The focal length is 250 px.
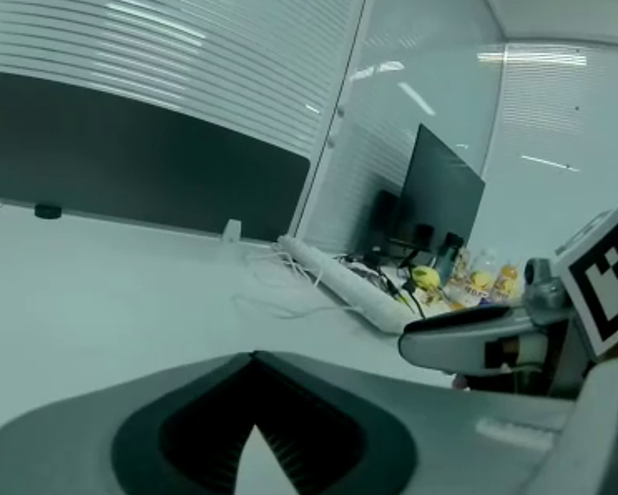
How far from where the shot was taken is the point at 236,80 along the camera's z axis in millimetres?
459

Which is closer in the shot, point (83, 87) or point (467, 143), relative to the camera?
point (83, 87)

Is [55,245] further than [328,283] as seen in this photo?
No

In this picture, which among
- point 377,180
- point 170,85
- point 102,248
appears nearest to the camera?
point 102,248

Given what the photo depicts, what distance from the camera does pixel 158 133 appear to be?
38.3 cm

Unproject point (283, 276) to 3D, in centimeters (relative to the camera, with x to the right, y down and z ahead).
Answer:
(-5.0, 5.9, 50.0)

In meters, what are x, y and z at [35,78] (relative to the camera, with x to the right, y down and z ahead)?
(-0.438, -0.290, 0.202)

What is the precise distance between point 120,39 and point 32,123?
0.231m

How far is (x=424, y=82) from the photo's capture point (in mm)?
835

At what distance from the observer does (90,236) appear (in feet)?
1.022

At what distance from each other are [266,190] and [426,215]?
0.540 m

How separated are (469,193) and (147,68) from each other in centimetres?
113.8

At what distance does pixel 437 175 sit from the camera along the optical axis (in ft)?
2.585

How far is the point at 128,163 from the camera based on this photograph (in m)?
0.370

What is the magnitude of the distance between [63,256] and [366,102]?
831mm

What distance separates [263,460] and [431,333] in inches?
6.07

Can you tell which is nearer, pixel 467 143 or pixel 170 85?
pixel 170 85

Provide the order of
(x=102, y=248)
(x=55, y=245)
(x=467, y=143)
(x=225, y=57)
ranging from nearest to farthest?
(x=55, y=245)
(x=102, y=248)
(x=225, y=57)
(x=467, y=143)

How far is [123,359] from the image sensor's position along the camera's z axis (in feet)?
0.553

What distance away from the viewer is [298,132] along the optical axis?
603 mm

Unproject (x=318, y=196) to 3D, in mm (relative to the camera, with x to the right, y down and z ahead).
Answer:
(29, -144, 718)

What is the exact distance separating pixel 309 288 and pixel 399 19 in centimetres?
91.3

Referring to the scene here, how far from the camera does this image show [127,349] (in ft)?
0.588
